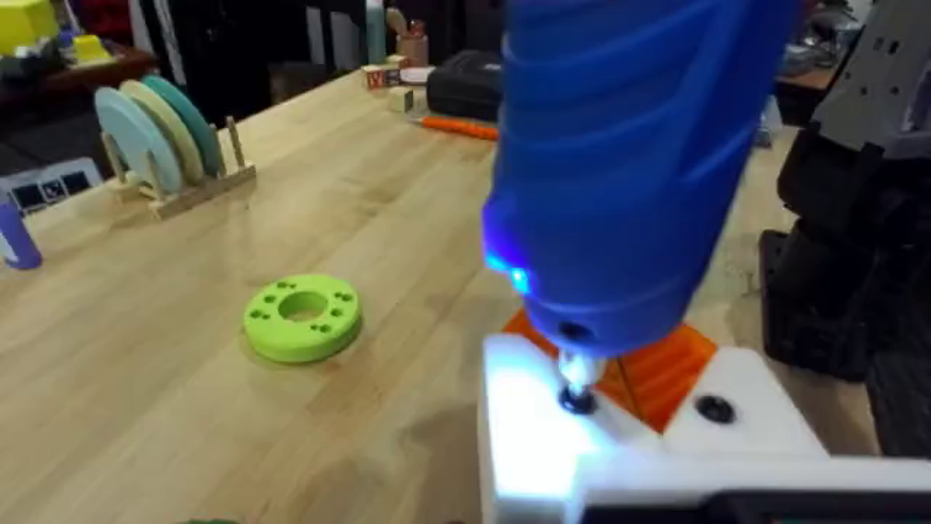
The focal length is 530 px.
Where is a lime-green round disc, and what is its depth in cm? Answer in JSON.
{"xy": [301, 318], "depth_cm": 42.6}
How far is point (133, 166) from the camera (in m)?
0.56
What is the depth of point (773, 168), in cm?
71.6
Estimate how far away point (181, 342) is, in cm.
40.7
